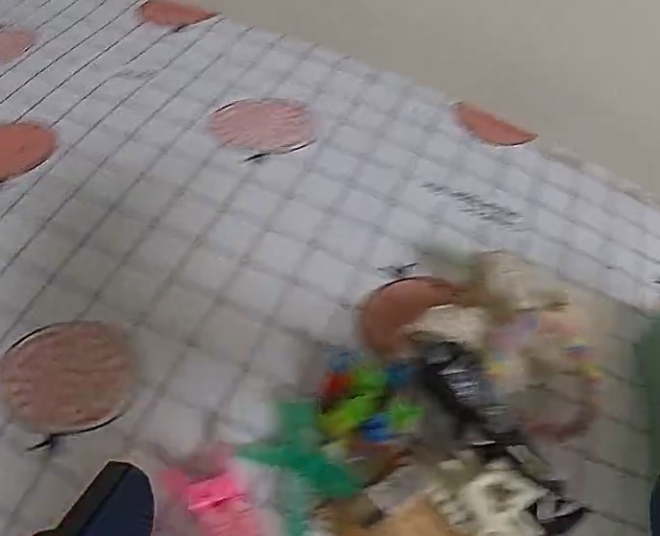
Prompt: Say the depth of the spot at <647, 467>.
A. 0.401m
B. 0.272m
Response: B.

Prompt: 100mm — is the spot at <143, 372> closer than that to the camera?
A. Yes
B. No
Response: B.

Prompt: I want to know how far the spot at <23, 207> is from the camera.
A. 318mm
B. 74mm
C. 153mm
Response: A.

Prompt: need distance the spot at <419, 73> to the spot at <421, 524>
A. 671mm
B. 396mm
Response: B.

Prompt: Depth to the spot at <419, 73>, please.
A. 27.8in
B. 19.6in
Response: B.

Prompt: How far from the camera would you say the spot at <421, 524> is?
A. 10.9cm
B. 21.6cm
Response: B.

